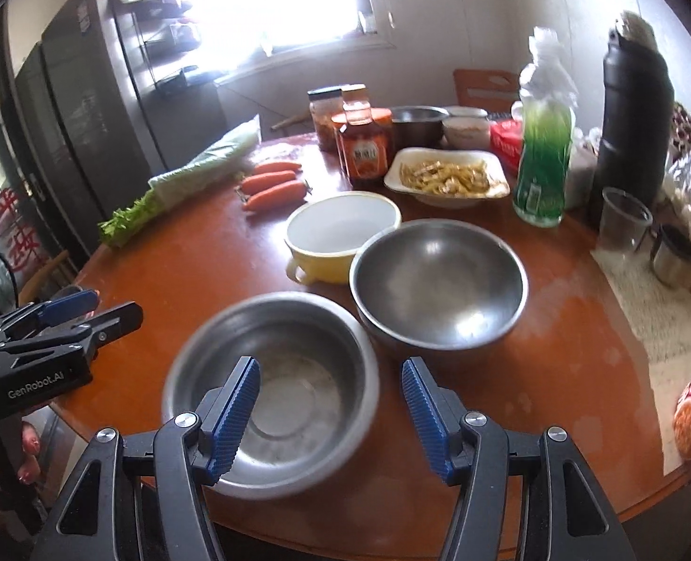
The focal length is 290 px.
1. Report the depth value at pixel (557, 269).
243 mm
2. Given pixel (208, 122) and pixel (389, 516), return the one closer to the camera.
pixel (389, 516)
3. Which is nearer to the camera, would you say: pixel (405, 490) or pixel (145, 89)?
pixel (405, 490)
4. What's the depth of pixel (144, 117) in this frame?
766 mm
